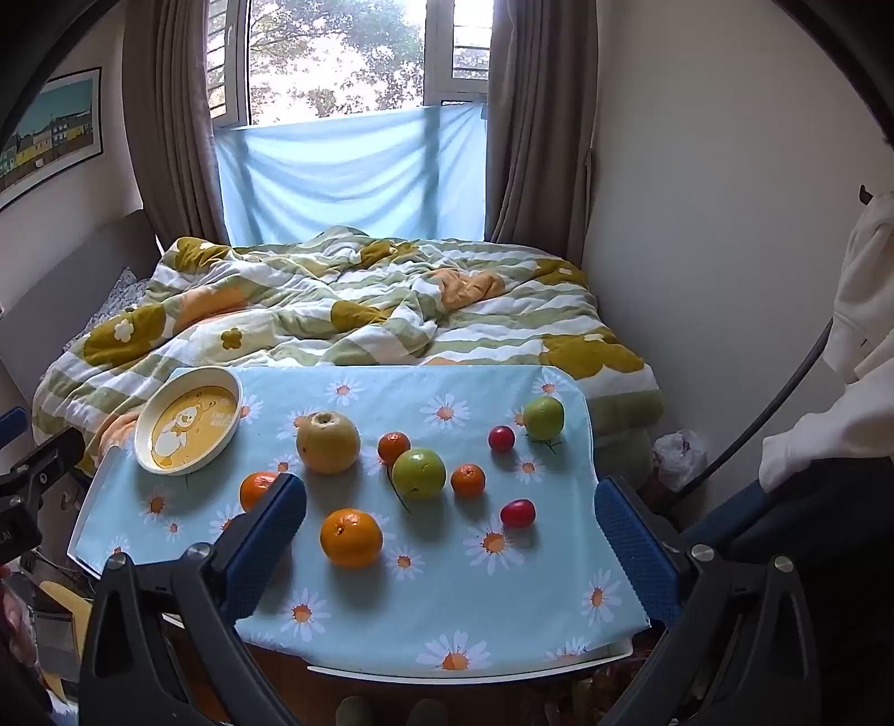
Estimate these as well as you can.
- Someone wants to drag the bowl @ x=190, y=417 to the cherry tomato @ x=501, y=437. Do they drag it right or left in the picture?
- Right
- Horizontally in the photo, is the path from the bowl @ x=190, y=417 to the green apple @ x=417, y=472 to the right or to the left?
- Right
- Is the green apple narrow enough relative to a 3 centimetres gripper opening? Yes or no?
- No
